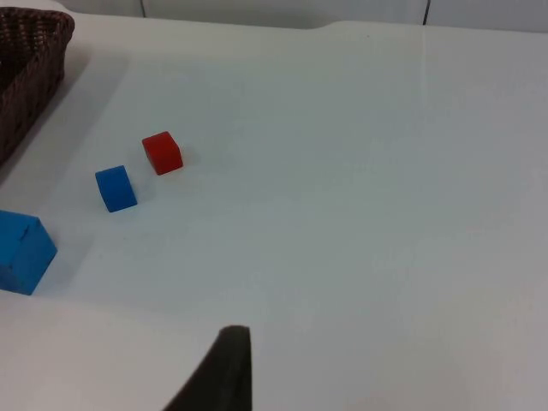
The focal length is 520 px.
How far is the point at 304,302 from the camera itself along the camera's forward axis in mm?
441

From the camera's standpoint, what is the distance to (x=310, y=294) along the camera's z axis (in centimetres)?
44.6

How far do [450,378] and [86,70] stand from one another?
0.549 meters

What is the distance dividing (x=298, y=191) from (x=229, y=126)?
0.416 ft

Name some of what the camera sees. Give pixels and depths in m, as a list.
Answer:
- large blue block [21, 253]: 0.430 m

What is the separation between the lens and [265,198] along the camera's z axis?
0.519 metres

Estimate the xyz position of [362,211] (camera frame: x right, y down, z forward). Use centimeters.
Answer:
(8.7, -0.8, 50.5)

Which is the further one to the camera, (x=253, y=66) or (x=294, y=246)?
(x=253, y=66)

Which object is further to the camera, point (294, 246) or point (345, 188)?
point (345, 188)

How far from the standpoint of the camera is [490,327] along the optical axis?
423mm

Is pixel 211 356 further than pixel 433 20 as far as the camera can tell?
No

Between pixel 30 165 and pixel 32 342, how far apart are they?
0.699 feet

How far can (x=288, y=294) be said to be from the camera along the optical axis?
1.464 feet

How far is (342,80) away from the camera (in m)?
0.640

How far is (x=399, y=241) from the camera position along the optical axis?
0.480 m

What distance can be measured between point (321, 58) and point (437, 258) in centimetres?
32.7

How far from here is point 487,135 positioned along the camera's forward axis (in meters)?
0.571

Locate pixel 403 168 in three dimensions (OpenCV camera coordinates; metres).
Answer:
(0.135, -0.054, 0.542)
